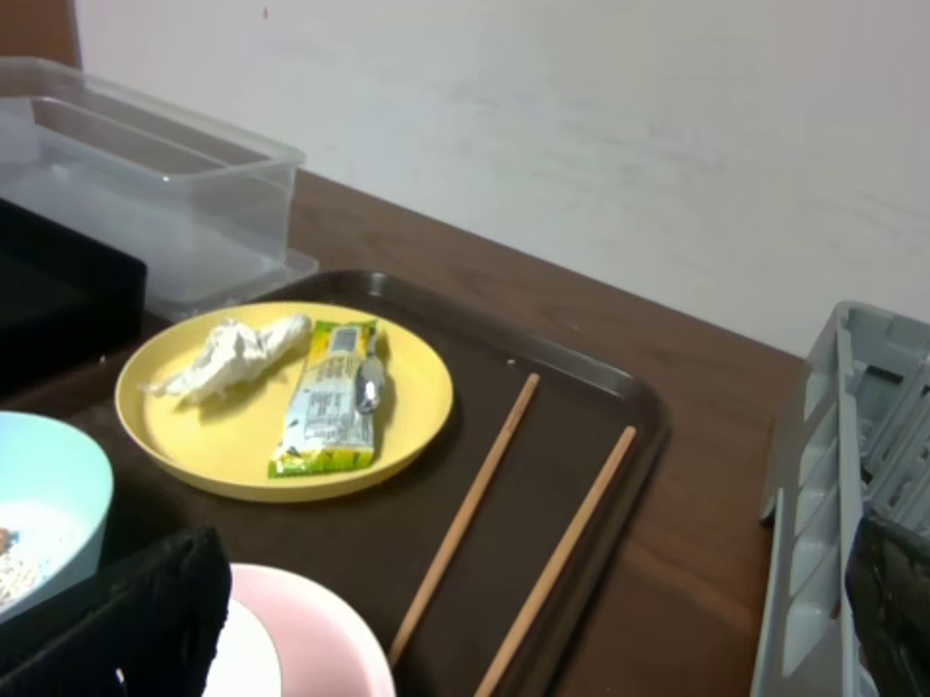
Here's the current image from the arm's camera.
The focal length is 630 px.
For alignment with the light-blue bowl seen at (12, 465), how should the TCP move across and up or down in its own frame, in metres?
It's 0.224 metres to the left and 0.089 metres down.

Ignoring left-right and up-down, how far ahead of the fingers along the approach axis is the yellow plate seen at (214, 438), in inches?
8.5 inches forward.

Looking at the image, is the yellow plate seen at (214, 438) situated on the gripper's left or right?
Looks like left.

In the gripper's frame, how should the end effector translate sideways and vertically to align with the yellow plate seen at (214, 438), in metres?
Aligning the claw with the yellow plate seen at (214, 438) in gripper coordinates takes 0.171 metres to the left and 0.116 metres down.

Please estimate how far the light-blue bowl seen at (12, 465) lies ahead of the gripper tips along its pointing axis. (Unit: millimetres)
Something like 151 millimetres.

